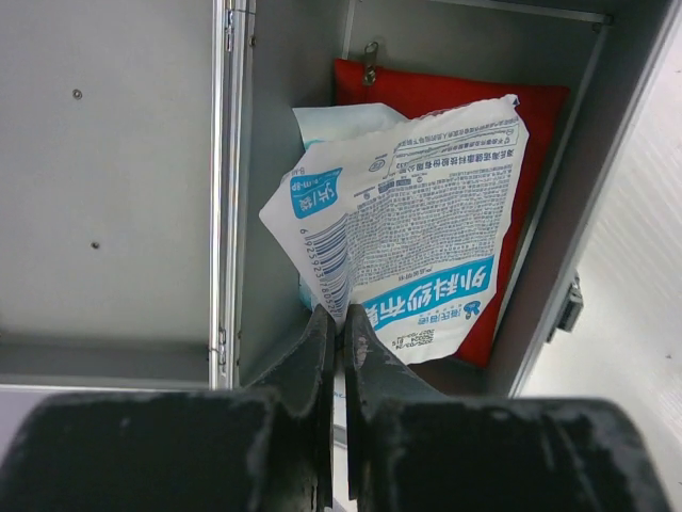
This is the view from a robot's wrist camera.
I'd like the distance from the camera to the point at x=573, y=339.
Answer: roughly 29.1 cm
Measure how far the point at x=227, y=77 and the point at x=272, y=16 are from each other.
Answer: roughly 3.7 cm
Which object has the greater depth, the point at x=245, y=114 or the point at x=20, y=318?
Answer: the point at x=20, y=318
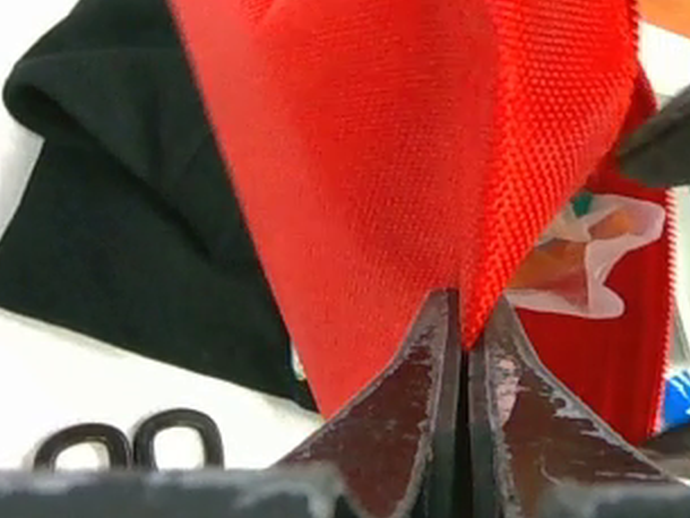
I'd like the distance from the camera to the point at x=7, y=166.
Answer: roughly 33.4 cm
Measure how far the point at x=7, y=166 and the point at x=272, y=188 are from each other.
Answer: roughly 22.1 cm
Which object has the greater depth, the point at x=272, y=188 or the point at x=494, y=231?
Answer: the point at x=272, y=188
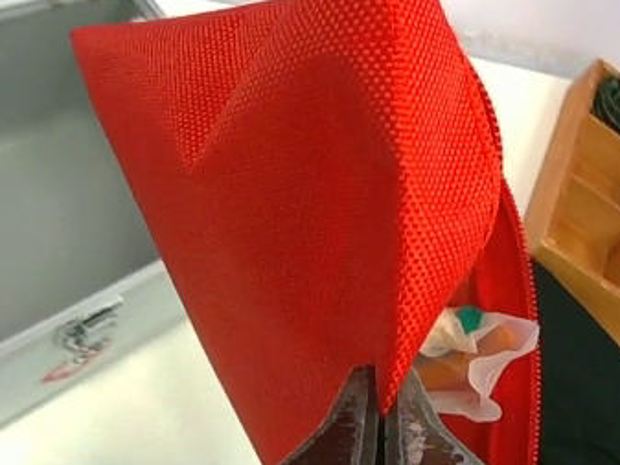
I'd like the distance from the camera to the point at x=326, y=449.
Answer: roughly 9.7 cm
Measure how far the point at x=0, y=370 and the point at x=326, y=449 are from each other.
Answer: roughly 24.8 cm
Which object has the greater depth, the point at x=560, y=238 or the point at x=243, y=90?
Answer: the point at x=560, y=238
